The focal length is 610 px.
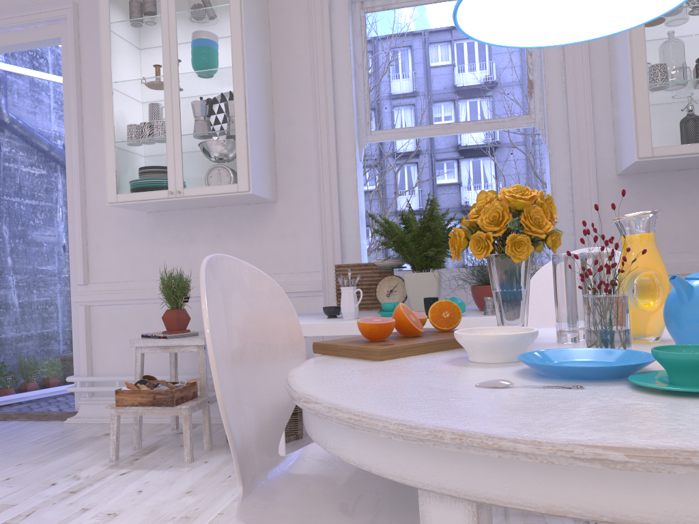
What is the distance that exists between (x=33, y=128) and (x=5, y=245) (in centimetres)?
90

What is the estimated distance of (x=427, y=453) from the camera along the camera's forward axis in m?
0.66

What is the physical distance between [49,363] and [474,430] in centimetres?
456

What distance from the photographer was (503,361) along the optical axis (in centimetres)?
103

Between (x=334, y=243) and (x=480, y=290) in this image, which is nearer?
(x=480, y=290)

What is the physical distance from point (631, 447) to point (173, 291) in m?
2.71

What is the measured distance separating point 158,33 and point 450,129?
1642 mm

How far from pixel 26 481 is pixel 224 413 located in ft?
7.05

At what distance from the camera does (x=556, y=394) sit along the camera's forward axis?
760 mm

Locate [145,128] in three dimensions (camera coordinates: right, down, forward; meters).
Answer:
(-1.07, -0.70, 3.17)

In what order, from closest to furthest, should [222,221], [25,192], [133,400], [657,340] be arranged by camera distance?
1. [657,340]
2. [133,400]
3. [222,221]
4. [25,192]

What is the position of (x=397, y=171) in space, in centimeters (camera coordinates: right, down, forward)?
(40, -75, 502)

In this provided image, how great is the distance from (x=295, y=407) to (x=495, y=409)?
241 centimetres

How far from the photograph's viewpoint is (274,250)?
3428mm

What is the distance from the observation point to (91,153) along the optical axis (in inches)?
145

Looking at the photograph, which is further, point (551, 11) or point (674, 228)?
point (674, 228)

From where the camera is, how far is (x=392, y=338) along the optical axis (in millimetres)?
1289

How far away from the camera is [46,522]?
81.6 inches

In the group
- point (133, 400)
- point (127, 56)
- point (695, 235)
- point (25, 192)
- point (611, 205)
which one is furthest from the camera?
point (25, 192)

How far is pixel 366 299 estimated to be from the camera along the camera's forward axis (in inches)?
118

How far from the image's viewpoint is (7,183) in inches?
170

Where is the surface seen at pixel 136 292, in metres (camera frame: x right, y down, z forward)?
(-1.26, 0.18, 3.59)

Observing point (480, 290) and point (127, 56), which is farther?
point (127, 56)
